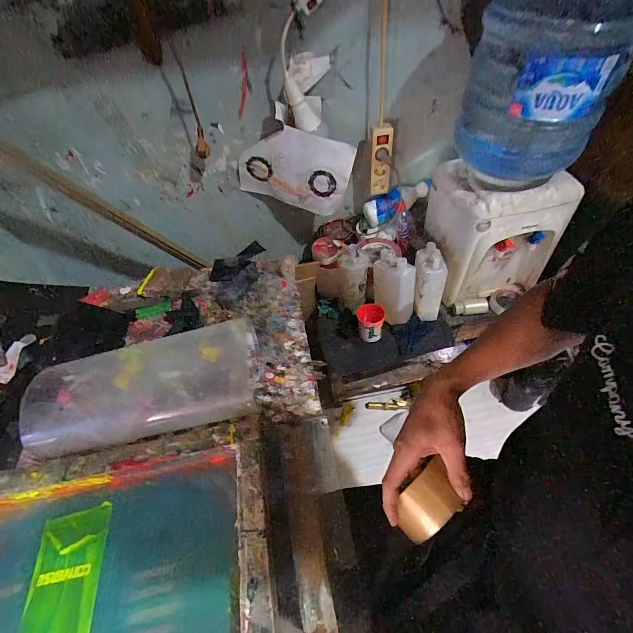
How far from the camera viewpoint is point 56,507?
0.455 m

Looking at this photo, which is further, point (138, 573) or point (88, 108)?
point (88, 108)

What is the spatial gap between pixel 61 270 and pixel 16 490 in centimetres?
74.3

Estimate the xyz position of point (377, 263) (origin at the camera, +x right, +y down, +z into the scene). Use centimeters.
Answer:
(15.0, -13.1, 83.9)

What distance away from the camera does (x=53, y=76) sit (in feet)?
2.148

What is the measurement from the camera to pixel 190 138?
808 mm

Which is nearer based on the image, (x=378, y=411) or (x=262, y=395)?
(x=262, y=395)

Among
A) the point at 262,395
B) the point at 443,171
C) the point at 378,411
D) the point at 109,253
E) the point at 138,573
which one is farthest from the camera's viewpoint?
the point at 378,411

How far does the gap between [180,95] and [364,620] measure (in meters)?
0.936

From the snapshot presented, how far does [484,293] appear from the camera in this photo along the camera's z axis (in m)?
0.996

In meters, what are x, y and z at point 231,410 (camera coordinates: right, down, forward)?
(-0.121, 0.133, 0.484)

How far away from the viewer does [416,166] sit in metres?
0.979

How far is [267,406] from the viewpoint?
0.534 metres

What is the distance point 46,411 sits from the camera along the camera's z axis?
1.528 ft

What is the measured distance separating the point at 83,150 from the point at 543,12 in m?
0.962

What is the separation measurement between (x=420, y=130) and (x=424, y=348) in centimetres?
59.2

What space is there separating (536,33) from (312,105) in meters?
0.451

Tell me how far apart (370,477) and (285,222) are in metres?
0.815

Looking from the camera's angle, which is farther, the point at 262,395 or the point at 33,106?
the point at 33,106

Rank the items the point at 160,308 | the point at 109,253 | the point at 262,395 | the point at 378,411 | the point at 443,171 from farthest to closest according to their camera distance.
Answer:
the point at 378,411 > the point at 109,253 > the point at 443,171 > the point at 160,308 > the point at 262,395

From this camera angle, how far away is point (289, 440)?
0.505m

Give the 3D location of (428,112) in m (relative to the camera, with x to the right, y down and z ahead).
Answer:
(0.290, -0.531, 0.883)

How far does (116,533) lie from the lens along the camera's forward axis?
1.432 feet
